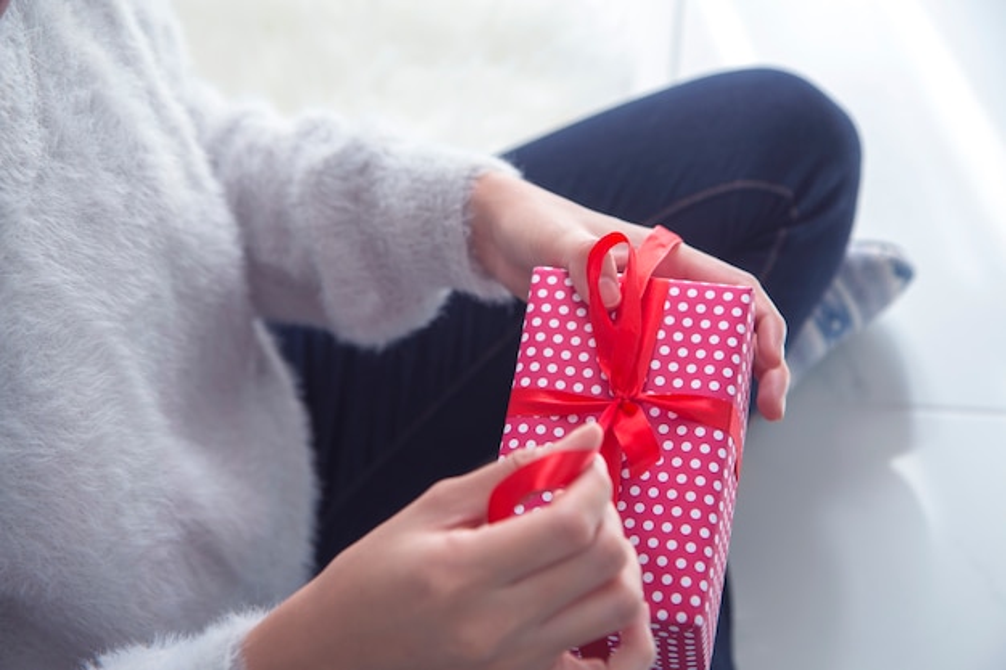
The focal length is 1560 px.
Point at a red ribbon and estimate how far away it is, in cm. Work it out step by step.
Position in the image: (622, 384)
Edges: (580, 651), (667, 230)
Size in the image = √((667 - 580)² + (651 - 230)²) = 430 px
Actual size ≈ 20.0 cm
Distance from the camera = focal length · actual size / size in the image = 1560 · 20.0 / 430 = 72.6 cm
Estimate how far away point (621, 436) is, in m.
0.708
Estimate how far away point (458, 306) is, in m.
0.964
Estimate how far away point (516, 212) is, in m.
0.816
